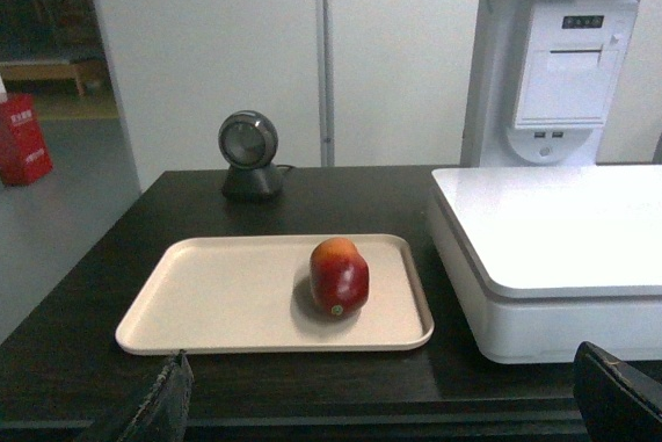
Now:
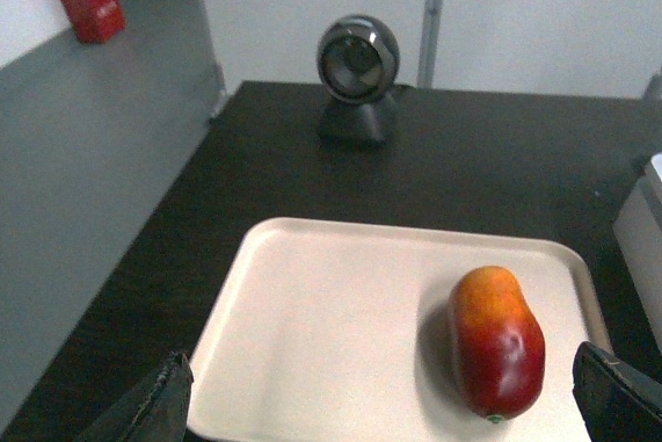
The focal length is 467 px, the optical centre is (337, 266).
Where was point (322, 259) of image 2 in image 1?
[225, 259]
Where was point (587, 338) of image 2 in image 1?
[407, 279]
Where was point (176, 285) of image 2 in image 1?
[112, 283]
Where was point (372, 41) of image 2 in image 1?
[257, 125]
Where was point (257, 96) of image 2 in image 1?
[175, 179]
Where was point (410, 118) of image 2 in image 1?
[293, 183]
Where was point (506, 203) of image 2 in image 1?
[359, 221]
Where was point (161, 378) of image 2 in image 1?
on the gripper
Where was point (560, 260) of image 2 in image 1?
[393, 245]
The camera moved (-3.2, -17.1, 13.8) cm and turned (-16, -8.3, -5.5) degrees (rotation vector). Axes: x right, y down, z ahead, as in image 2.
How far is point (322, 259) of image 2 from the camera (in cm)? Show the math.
In image 1: (225, 259)
Lens distortion: small
Corrected for the turn = (225, 259) rotated by (16, 8.3, 5.5) degrees = (299, 118)
Parallax in y = 118 − 259 = -141 px
Pixels from centre = 118 − 266 = -148 px
Depth = (focal length × move down − pixels from centre × move ahead) / parallax = (467 × (-17.1) − (-148) × 13.8) / (-141) = (-7985.7 − (-2042.4)) / (-141) = -5943.3 / (-141) = 42.2 cm
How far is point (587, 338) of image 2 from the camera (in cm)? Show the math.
In image 1: (407, 279)
Lens distortion: small
Corrected for the turn = (407, 279) rotated by (16, 8.3, 5.5) degrees = (487, 155)
Parallax in y = 155 − 338 = -183 px
Pixels from centre = 155 − 266 = -111 px
Depth = (focal length × move down − pixels from centre × move ahead) / parallax = (467 × (-17.1) − (-111) × 13.8) / (-183) = (-7985.7 − (-1531.8)) / (-183) = -6453.9 / (-183) = 35.3 cm
